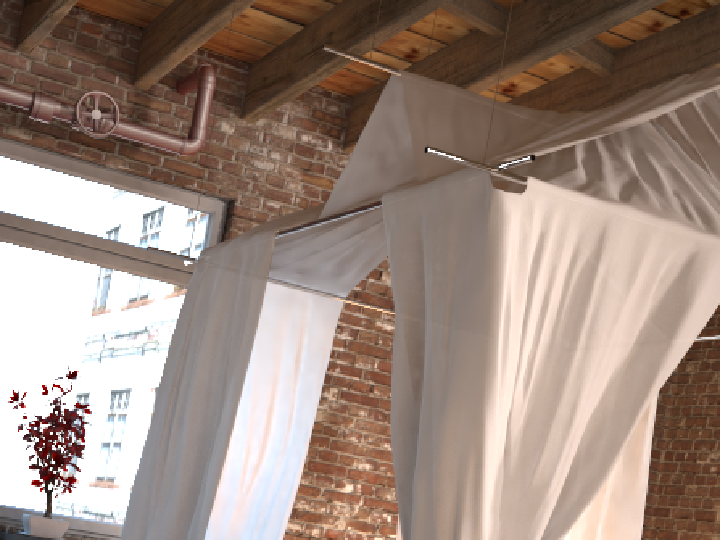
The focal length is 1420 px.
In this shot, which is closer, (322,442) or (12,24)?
(12,24)

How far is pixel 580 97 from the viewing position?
6.83 m

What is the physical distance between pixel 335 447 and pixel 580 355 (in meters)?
3.68

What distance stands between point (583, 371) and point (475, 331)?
339mm

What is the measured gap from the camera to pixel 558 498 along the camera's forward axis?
397 cm

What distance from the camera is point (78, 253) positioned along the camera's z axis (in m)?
7.00

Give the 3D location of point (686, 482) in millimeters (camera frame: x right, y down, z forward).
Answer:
(1887, 1223, 8189)

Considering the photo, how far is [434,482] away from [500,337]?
424 millimetres

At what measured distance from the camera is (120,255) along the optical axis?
23.4 ft

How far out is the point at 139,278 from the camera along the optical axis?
716cm

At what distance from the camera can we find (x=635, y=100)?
4583 millimetres

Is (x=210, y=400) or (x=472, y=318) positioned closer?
(x=472, y=318)

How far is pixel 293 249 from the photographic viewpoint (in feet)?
18.9

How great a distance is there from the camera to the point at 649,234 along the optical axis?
4.06 meters

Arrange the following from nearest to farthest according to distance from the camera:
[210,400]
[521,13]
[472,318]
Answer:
1. [472,318]
2. [210,400]
3. [521,13]

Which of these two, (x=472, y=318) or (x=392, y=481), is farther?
(x=392, y=481)

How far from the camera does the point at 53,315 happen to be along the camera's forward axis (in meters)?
6.93

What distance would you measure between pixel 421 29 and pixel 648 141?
7.29ft

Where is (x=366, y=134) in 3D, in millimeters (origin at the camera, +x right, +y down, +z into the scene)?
(15, -460, 5069)

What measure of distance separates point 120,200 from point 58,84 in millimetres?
620

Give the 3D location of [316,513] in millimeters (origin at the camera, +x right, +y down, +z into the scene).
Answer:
(-224, 1271, 7376)

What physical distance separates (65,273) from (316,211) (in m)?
2.03

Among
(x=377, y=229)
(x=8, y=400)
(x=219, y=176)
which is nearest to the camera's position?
(x=377, y=229)
